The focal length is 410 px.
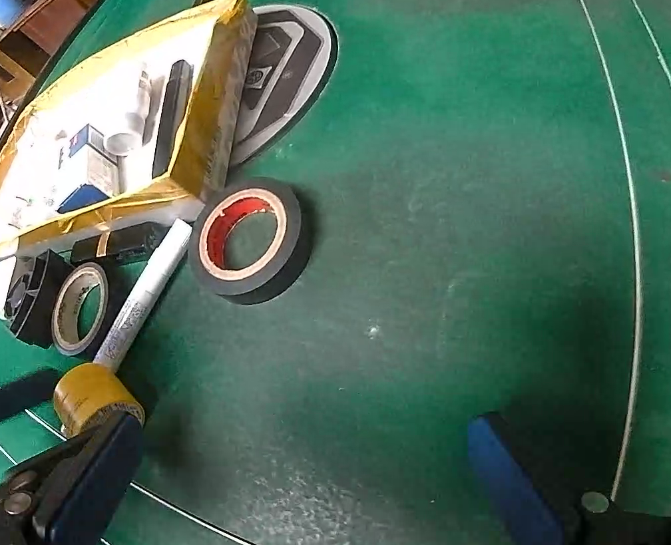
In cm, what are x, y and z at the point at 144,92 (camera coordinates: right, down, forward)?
(-13.9, -13.7, 26.1)

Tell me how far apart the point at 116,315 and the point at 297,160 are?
0.132 meters

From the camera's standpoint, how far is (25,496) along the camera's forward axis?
59 millimetres

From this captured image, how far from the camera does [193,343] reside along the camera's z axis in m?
0.192

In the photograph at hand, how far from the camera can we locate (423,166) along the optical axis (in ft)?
0.615

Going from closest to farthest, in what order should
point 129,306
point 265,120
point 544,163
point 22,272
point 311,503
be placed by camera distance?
point 311,503, point 544,163, point 129,306, point 265,120, point 22,272

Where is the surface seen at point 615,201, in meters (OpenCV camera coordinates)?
(0.127, -0.034, 0.151)

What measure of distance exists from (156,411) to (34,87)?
562mm

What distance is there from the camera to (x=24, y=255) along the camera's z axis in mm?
257

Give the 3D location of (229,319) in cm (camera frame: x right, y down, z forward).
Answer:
(-5.1, 2.2, 19.1)

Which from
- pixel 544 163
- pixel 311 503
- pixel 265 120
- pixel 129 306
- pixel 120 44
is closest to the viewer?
pixel 311 503

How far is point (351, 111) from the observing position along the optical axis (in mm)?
214

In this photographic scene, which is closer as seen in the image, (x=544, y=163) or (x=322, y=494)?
(x=322, y=494)

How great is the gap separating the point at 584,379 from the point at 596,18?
0.228 metres

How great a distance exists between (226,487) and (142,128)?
24.0 centimetres

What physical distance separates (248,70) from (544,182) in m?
0.205

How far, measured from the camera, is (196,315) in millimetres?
198

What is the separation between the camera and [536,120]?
0.178 metres

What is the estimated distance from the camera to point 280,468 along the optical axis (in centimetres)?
15.7

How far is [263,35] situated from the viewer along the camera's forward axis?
27.1 cm

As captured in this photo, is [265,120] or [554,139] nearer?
[554,139]

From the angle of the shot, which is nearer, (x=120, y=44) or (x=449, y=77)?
(x=449, y=77)

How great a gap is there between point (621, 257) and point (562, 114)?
0.259 ft
